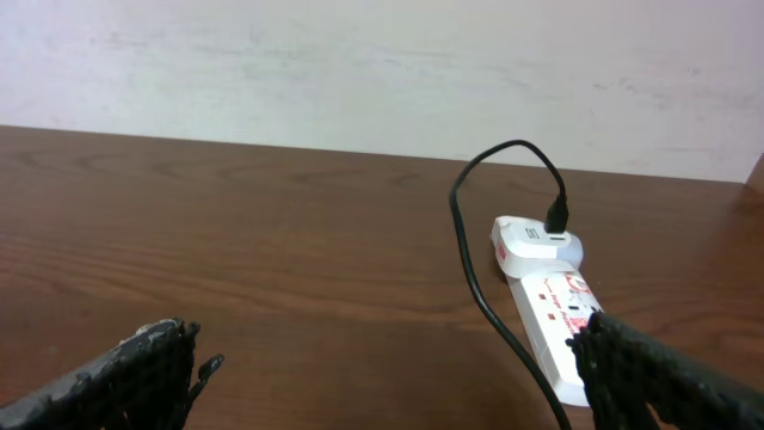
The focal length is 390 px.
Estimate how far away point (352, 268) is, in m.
0.37
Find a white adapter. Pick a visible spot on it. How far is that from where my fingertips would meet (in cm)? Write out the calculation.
Where the fingertips would meet: pixel (377, 355), depth ~ 9.5 cm
White adapter: pixel (540, 257), depth ~ 32.9 cm
Ahead = object depth - fingertip depth = 32.9 - 9.5 = 23.4 cm
Right of the fingertips ~ 13.8 cm
Down from the fingertips ~ 0.3 cm
Total distance = sqrt(ahead**2 + right**2 + down**2) = sqrt(23.4**2 + 13.8**2 + 0.3**2) = 27.2 cm
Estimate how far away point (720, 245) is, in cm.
44.6
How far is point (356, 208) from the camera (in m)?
0.46
